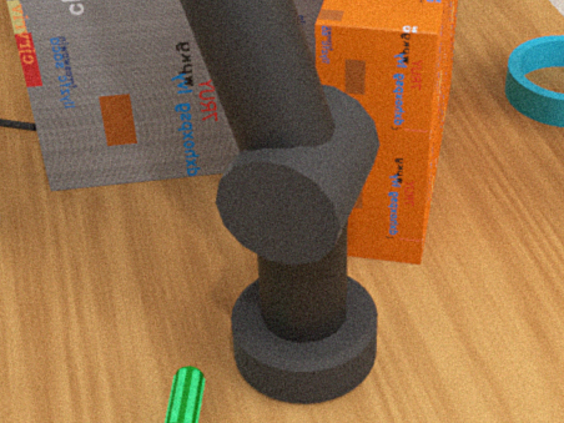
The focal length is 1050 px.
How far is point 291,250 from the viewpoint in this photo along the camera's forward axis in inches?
20.32

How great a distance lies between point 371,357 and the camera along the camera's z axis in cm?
59.1

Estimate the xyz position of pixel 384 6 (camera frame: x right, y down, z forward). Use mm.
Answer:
(57, -113, 583)

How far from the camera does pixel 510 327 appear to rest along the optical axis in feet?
2.052

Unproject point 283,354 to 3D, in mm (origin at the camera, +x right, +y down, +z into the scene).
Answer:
(1, 78, 568)

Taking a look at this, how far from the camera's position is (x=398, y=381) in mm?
597

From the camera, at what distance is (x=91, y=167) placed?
0.731 metres

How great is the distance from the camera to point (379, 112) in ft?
1.971

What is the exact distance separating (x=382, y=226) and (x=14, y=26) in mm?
260

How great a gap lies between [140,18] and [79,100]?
0.073 m

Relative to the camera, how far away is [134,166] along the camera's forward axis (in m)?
0.735

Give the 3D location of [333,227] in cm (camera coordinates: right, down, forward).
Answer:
(2.5, 0.8, 49.7)

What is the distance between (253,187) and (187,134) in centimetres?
23.4

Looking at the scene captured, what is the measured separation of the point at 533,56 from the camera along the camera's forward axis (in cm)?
82.8

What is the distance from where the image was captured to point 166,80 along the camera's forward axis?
69.3 cm
